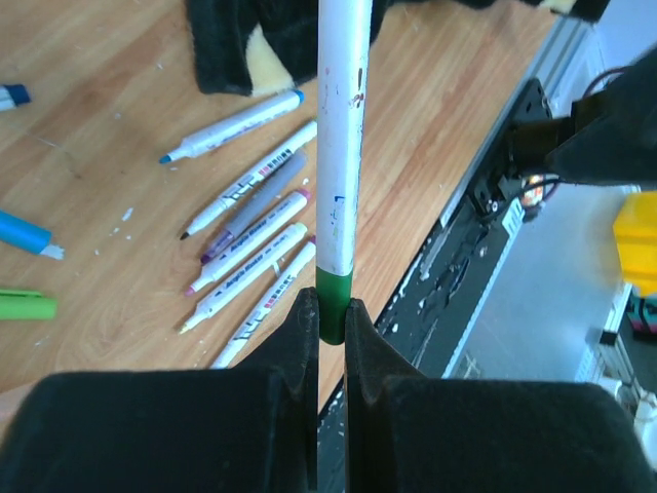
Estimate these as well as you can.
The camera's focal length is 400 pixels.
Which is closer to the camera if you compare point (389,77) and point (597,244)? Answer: point (389,77)
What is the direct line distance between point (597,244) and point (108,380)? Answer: 81.9 centimeters
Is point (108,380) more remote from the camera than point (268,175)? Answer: no
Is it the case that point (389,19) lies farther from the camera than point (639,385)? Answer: no
